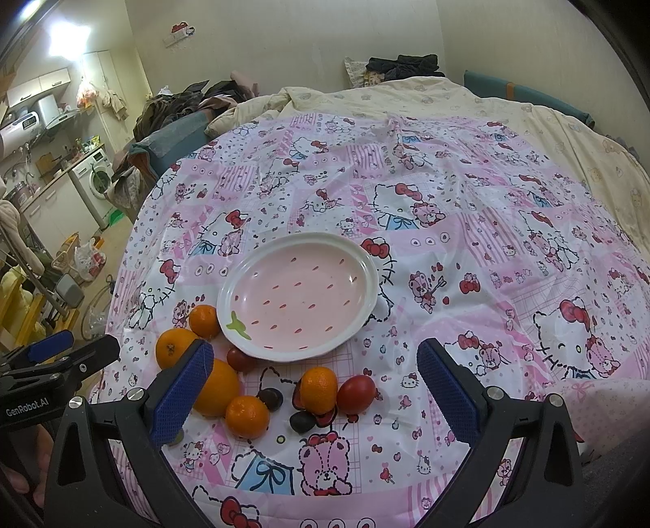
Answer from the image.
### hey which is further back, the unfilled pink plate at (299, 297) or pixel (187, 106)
Pixel (187, 106).

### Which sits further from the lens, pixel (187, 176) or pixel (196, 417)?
Pixel (187, 176).

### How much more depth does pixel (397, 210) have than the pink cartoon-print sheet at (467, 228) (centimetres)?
7.9 cm.

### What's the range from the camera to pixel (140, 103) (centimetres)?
216.3 cm.

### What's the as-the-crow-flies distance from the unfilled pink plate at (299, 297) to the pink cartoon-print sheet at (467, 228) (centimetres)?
26.4 cm.

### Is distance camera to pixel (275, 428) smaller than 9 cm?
Nope.

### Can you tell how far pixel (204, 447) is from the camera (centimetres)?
18.8 cm.

